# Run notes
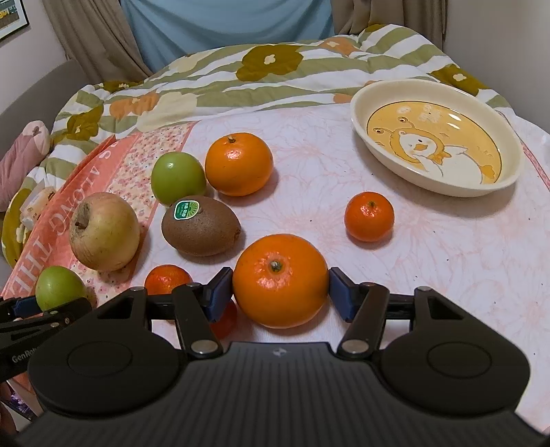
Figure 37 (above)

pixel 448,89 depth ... 25.0 centimetres
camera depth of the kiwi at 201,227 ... 17.8 centimetres
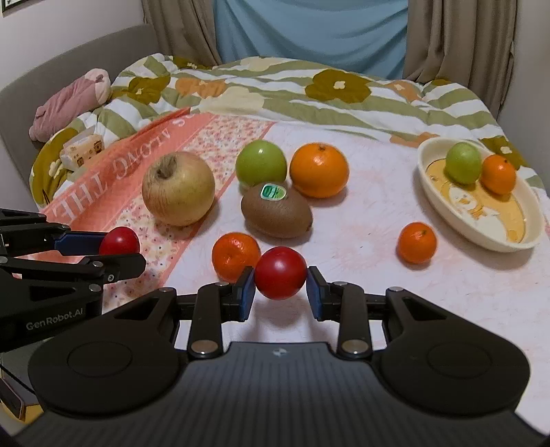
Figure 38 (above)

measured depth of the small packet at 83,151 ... 61.0 centimetres
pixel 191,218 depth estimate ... 22.2 centimetres
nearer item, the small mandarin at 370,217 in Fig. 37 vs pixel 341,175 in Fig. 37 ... the small mandarin at 370,217 in Fig. 37
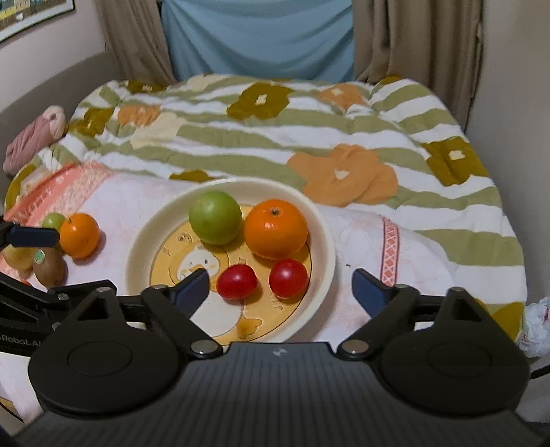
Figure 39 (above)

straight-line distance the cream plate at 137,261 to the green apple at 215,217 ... 9.4 centimetres
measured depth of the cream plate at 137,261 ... 22.5 centimetres
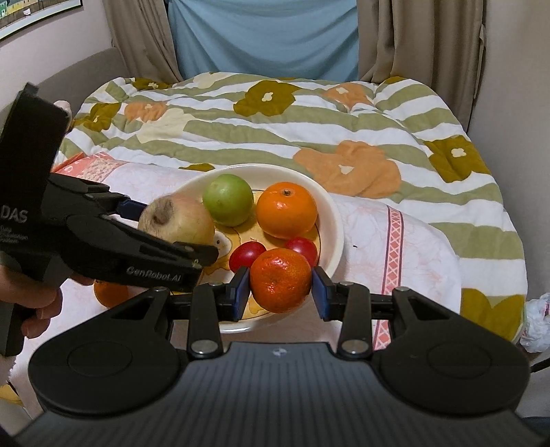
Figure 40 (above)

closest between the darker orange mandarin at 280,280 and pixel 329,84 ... the darker orange mandarin at 280,280
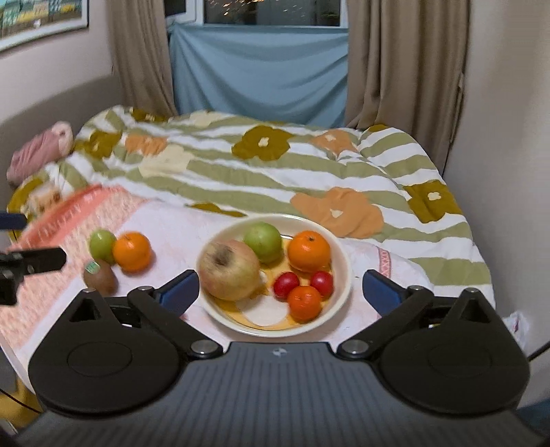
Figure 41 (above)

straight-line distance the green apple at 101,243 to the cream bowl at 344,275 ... 34.9 centimetres
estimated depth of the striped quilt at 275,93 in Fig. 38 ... 89.1 centimetres
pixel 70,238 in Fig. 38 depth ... 13.5 centimetres
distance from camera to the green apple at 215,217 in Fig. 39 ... 23.3 centimetres
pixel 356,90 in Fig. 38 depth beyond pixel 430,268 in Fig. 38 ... 62.8 centimetres
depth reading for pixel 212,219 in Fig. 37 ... 18.1 centimetres
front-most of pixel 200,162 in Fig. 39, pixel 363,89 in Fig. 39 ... pixel 200,162 in Fig. 39
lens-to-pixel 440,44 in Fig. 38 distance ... 81.4 centimetres
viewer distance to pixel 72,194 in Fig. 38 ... 21.4 centimetres
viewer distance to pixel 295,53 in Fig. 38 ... 131.4 centimetres
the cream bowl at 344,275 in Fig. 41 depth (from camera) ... 30.4 centimetres
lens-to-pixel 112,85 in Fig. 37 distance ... 105.9 centimetres
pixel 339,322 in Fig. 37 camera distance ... 15.2 centimetres
